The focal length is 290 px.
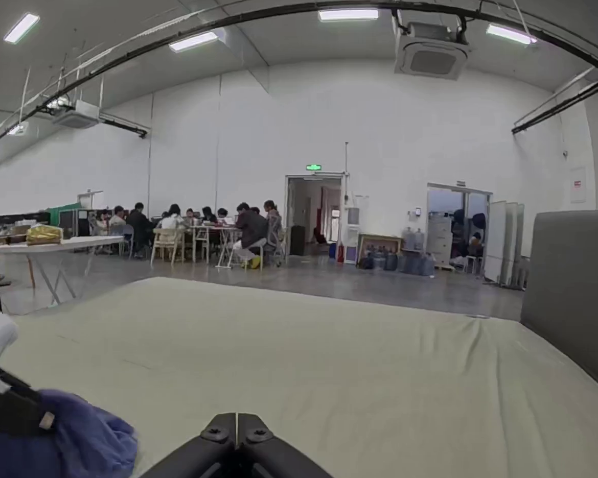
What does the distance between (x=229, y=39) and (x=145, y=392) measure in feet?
21.942

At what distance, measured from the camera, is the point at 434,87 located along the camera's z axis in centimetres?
648.2

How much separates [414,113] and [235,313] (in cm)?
734.0

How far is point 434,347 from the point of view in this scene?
0.797m

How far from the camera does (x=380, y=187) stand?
22.706 ft

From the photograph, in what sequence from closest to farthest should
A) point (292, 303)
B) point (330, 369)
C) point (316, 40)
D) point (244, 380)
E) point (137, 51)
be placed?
1. point (244, 380)
2. point (330, 369)
3. point (292, 303)
4. point (137, 51)
5. point (316, 40)

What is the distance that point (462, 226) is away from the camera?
22.710 ft

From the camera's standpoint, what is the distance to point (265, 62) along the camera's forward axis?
7003 mm

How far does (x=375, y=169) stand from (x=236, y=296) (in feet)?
20.988

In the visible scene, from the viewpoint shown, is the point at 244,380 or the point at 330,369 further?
the point at 330,369

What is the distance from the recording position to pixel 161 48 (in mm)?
5777

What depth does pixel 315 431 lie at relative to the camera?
1.323 feet

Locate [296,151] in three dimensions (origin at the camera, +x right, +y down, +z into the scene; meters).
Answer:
(0.000, -2.221, 7.297)

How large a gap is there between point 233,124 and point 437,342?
7894 millimetres

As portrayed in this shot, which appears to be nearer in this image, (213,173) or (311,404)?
(311,404)

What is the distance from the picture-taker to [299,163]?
23.959 feet

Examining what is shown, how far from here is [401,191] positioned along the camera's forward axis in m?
6.822

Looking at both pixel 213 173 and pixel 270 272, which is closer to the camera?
pixel 270 272

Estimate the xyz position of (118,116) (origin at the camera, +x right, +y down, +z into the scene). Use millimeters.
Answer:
(-5992, -4659, 8410)

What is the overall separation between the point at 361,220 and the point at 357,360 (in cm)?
652.5

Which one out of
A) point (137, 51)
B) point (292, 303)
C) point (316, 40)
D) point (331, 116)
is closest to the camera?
point (292, 303)

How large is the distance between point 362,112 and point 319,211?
9.273 ft

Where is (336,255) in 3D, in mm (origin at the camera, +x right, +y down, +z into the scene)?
(917, 373, 7070)
